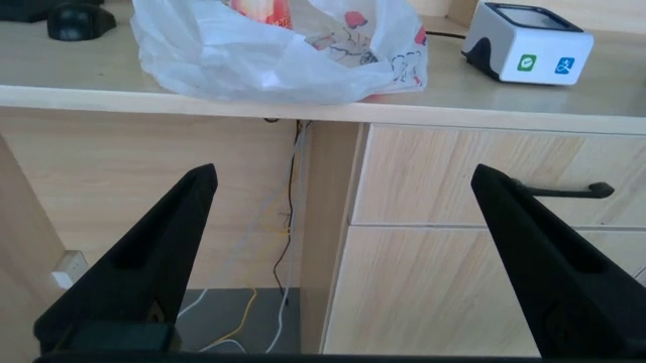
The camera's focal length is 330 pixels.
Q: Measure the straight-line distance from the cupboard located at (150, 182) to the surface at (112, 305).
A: Straight line: 90.8 cm.
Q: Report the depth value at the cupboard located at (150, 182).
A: I'd estimate 88.1 cm.
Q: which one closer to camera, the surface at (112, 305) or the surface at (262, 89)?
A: Should be the surface at (112, 305).
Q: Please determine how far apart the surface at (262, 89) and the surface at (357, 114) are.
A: It comes to 10.4 cm.
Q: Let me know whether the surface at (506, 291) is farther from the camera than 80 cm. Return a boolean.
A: False
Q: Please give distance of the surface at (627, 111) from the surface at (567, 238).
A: Around 35.9 cm.
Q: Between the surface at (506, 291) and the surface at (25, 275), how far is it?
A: About 113.7 cm apart.
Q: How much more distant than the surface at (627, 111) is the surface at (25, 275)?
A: Looks like 55.0 cm.
